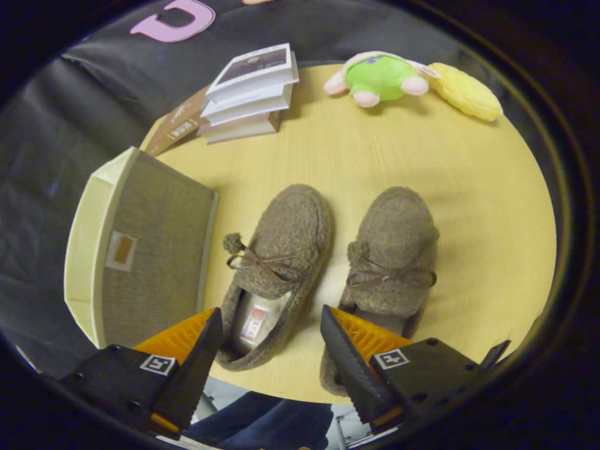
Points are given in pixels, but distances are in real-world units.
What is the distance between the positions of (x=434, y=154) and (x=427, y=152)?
0.46 inches

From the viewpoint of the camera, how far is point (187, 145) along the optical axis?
1.356ft

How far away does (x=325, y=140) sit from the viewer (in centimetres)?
29.8

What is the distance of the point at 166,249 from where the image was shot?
0.216m

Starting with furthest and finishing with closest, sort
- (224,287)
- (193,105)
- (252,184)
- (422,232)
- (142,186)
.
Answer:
(193,105) → (252,184) → (224,287) → (142,186) → (422,232)

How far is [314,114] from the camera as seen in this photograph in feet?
1.081

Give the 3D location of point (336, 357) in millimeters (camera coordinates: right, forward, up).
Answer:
(25, 95, -87)

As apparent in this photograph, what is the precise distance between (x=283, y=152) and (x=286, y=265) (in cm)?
22.4

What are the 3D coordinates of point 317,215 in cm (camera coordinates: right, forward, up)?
(1.7, 19.6, 1.0)

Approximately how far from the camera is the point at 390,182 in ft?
0.812

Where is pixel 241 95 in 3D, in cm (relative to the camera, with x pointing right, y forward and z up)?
(-9.5, 29.1, 27.2)

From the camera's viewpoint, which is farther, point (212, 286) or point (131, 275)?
point (212, 286)

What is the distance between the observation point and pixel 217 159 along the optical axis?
35.7 centimetres

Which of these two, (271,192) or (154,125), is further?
(154,125)

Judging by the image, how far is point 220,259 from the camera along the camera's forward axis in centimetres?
27.9

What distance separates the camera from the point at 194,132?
425 millimetres

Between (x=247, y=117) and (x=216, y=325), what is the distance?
361 mm

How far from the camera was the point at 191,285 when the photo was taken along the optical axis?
0.849 feet

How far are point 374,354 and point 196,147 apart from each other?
0.502m

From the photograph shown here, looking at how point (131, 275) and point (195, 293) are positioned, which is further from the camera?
point (195, 293)

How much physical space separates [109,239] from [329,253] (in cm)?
24.4

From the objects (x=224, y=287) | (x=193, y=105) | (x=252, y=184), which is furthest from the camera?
(x=193, y=105)

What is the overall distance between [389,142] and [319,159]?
114 millimetres
